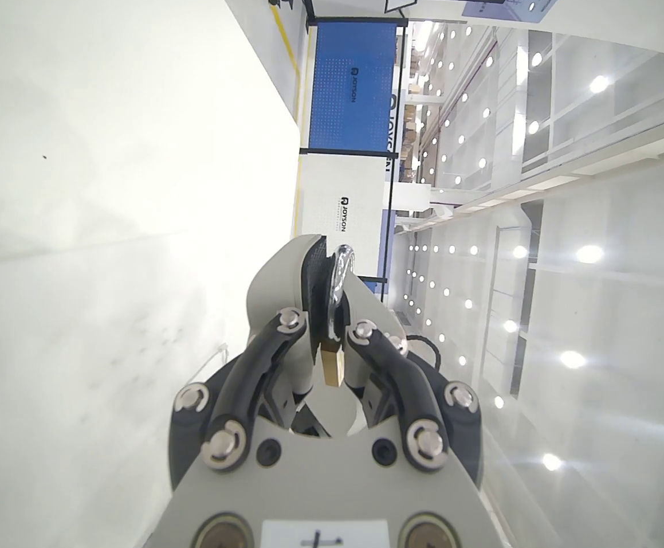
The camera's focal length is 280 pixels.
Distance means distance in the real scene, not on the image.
[request] how far away is the spot at (272, 139) from the spot at (529, 509)
No need to be exact. Use a full sentence.
[reply] distance from the spot at (529, 509) to the spot at (272, 139) is roughly 29 feet
[request] the depth at the spot at (472, 317)? No need to be exact. Use a full sentence.
[reply] The spot at (472, 317) has a depth from the camera of 25 feet.
[request] How much farther off is the spot at (620, 461) than the spot at (96, 198)? No need to be exact. Use a full sentence.
[reply] The depth gap between the spot at (96, 198) and the farther spot at (620, 461) is 13 feet.
[request] In terms of distance to the camera, which is greater: the spot at (272, 139) or the spot at (529, 509)? Use a full sentence.
[reply] When the spot at (272, 139) and the spot at (529, 509) are compared by camera distance, the farther is the spot at (529, 509).
[request] For my depth test, please say which of the spot at (589, 420) and the spot at (77, 355) is the farther object. Use a full sentence.
[reply] Depth comparison of the spot at (589, 420) and the spot at (77, 355): the farther is the spot at (589, 420).
